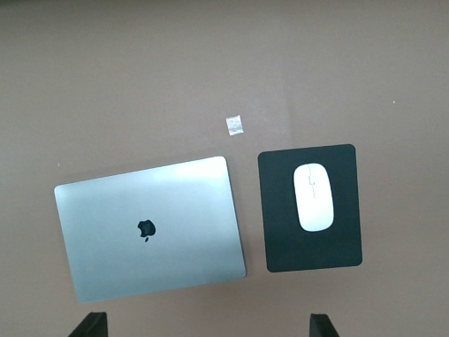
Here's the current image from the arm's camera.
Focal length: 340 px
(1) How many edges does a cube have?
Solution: A cube has 12 edges.
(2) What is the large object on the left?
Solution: It is a closed silver laptop with a dark apple logo on its lid.
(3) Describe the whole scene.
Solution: A closed silver laptop lies on a plain brownish surface, with a white mouse on a dark pad to its right. A small whitish scrap sits above and between them. Two dark gripper tips show at the bottom edge.
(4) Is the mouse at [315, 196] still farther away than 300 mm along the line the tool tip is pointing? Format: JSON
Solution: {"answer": true}
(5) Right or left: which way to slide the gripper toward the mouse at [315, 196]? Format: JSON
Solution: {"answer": "right"}
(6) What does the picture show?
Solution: It shows a top-down view of a closed laptop, a white mouse on a dark pad and a small pale scrap on a brownish surface.
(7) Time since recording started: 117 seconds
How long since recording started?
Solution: 117 seconds
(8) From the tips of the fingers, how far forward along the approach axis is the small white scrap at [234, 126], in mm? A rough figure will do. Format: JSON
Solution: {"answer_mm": 426}
